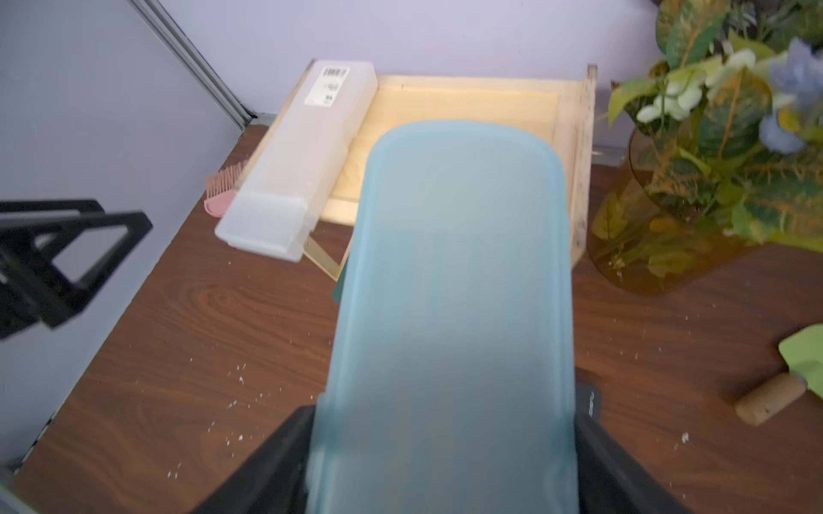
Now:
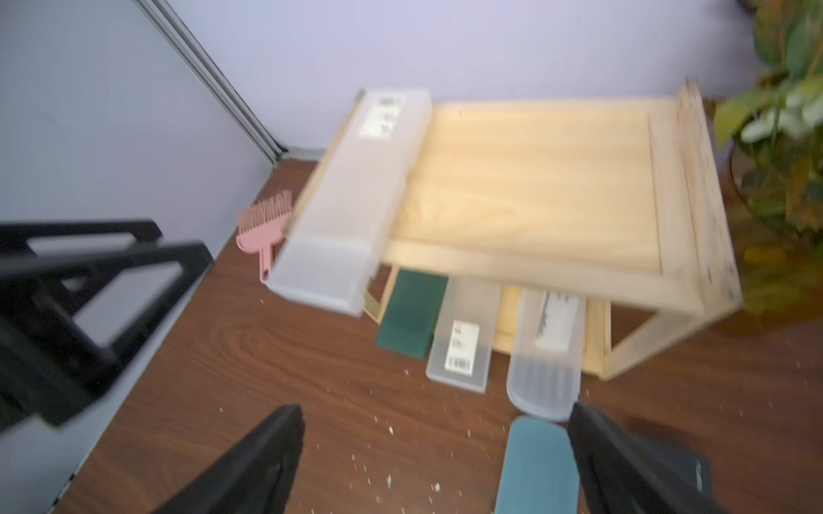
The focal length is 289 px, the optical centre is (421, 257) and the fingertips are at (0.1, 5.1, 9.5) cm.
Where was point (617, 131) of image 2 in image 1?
[531, 108]
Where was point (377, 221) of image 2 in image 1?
[314, 179]
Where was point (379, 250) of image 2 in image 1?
[318, 207]
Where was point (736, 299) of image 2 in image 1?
[582, 245]
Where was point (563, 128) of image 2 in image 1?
[488, 103]
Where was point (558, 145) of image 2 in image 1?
[480, 118]
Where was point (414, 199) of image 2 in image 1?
[354, 164]
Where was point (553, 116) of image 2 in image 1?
[481, 92]
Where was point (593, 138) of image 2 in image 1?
[510, 113]
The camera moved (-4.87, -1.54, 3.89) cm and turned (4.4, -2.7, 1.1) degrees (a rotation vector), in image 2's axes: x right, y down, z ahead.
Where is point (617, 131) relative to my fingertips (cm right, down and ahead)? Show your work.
Match in image 1: (531, 108)
Lens distortion: small
With the camera's turn undone = (531, 108) rotated by (-4.4, 2.7, -1.1) degrees = (540, 130)
Disparity in x = 540 − 617 = -77 px
Pixels from centre = 540 − 421 = 119 px
Depth = (focal length × move right − pixels from centre × move ahead) / disparity = (289 × (-4.87) − 119 × 3.89) / (-77) = (-1407.43 − 462.91) / (-77) = -1870.34 / (-77) = 24.3 cm
Right of the camera ≈ 16.5 cm
Down from the camera ≈ -9.9 cm
From the fingertips = (right, down, depth) − fingertips = (16.5, -9.9, 24.3) − (0.1, 5.1, 9.5) = (16.4, -15.0, 14.8) cm
Between the fingers? no
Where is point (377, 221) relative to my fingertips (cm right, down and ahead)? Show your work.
Match in image 1: (314, 179)
Lens distortion: small
With the camera's turn undone = (314, 179) rotated by (-4.4, 2.7, -1.1) degrees = (330, 205)
Disparity in x = 330 − 377 = -47 px
Pixels from centre = 330 − 421 = -91 px
Depth = (focal length × move right − pixels from centre × move ahead) / disparity = (289 × (-4.87) − (-91) × 3.89) / (-47) = (-1407.43 − (-353.99)) / (-47) = -1053.44 / (-47) = 22.4 cm
Right of the camera ≈ -3.4 cm
Down from the camera ≈ -2.6 cm
From the fingertips = (right, down, depth) − fingertips = (-3.4, -2.6, 22.4) − (0.1, 5.1, 9.5) = (-3.5, -7.7, 12.9) cm
Between the fingers? no
